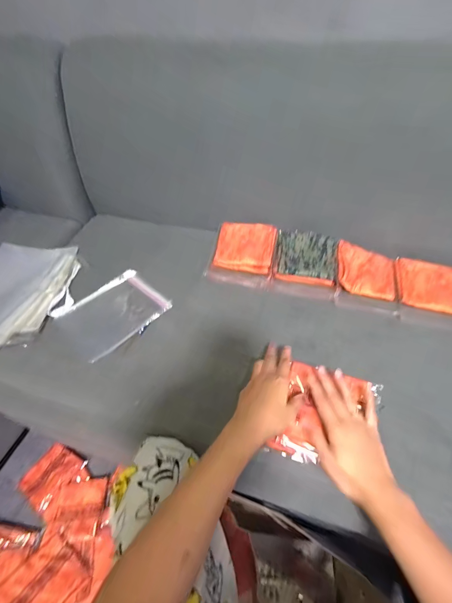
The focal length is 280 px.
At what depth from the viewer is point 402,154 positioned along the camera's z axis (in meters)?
0.634

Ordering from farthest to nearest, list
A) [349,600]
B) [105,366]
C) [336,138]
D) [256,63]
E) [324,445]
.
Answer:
1. [336,138]
2. [256,63]
3. [349,600]
4. [105,366]
5. [324,445]

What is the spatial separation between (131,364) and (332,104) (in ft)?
2.374

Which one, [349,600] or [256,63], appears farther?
[256,63]

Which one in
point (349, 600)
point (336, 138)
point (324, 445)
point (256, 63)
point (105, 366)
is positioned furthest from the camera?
point (336, 138)

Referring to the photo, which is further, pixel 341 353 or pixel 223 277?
pixel 223 277

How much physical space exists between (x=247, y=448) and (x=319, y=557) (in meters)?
0.500

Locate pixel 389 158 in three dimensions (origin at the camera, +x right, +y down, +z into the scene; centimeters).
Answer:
(37.6, -33.1, 64.9)

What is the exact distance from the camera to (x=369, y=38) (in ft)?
1.966

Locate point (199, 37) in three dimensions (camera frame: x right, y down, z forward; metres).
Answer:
(-0.052, -0.513, 0.548)

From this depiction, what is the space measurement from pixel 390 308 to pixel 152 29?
700 millimetres

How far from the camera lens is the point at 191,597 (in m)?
0.289

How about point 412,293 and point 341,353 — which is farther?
point 412,293

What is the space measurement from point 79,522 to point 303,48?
1.166 m

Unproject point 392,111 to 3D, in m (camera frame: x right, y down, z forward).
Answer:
(0.371, -0.424, 0.630)

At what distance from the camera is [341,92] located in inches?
25.51

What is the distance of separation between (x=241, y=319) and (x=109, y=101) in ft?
1.894

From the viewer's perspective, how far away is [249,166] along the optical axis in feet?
2.263

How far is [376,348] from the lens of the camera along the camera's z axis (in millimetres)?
482

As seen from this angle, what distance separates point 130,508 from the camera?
1.056 feet

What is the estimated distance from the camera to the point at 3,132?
0.946m

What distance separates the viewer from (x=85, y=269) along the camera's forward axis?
25.06 inches

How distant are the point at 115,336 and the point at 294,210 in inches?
20.89
